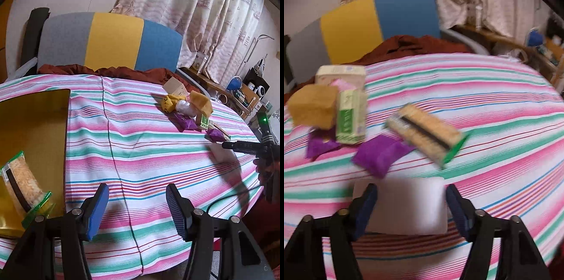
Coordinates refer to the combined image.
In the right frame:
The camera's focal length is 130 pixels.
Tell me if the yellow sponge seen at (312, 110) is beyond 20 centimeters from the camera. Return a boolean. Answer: false
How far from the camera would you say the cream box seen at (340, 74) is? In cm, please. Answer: about 17.9 centimeters
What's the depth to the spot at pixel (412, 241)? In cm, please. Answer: about 10.4 centimeters
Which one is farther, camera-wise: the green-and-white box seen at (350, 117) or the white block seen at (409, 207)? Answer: the green-and-white box
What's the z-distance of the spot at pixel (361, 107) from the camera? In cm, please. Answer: about 15.5 centimeters
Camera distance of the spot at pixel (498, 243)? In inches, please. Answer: about 3.7 inches
